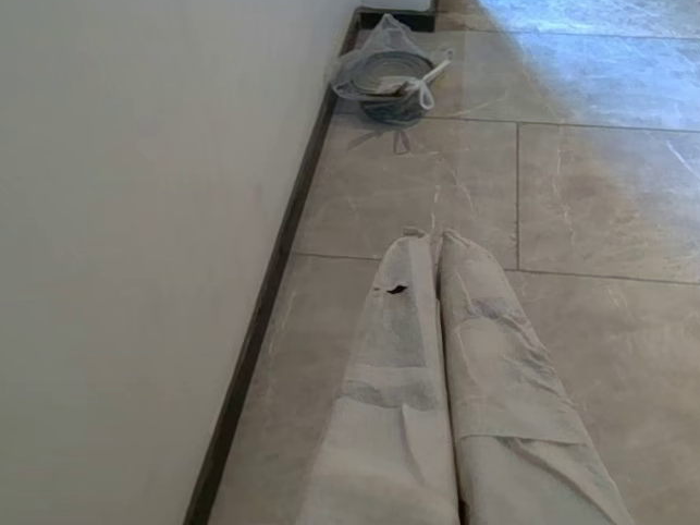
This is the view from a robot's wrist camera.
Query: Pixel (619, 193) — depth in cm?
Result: Pixel (619, 193) appears at a camera distance of 122.2 cm.
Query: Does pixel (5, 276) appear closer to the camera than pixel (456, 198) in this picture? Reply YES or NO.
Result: YES.
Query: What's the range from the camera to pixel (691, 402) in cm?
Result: Relative to the camera, pixel (691, 402) sits at a depth of 90.9 cm.
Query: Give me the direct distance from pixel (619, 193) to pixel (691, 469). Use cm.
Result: Pixel (619, 193) and pixel (691, 469) sit about 53.6 cm from each other.
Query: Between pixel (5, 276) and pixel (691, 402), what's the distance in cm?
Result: The straight-line distance between pixel (5, 276) and pixel (691, 402) is 82.6 cm.
